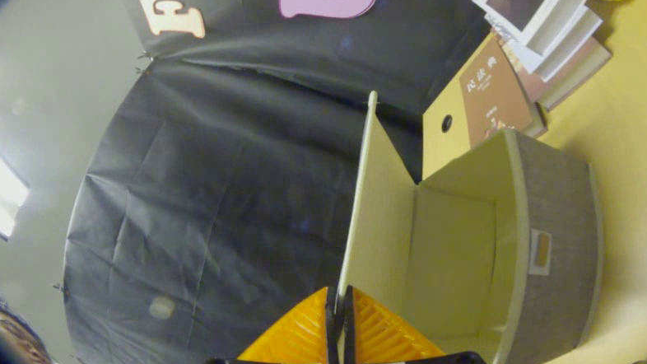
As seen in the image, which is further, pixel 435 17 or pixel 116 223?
pixel 116 223

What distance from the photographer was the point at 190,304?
69.4 centimetres

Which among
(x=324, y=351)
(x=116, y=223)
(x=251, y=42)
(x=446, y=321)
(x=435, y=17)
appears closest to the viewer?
(x=324, y=351)

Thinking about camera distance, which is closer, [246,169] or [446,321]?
[446,321]

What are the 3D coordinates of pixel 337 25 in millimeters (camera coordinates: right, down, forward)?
(35, -588, 746)

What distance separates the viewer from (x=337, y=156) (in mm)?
927

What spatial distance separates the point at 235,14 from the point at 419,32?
633 mm

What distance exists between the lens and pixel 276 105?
963mm

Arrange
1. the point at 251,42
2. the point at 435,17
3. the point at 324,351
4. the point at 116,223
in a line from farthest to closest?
the point at 251,42
the point at 116,223
the point at 435,17
the point at 324,351

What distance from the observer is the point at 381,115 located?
3.288 feet

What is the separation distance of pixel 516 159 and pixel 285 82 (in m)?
0.984

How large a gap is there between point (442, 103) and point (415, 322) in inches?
28.74

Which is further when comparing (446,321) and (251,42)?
(251,42)

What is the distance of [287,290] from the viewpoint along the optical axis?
747 mm

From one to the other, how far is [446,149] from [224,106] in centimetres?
81.2

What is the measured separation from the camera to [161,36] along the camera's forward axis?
86.8 centimetres

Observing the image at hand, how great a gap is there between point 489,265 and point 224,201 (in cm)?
75.6

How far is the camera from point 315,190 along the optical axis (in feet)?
2.869

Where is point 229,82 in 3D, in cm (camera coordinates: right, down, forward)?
(-38.1, -45.7, 98.1)

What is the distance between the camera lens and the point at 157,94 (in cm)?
95.9

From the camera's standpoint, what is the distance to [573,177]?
192 mm

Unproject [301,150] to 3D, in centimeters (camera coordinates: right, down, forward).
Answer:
(-7.6, -12.1, 92.2)

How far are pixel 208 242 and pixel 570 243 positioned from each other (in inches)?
33.86
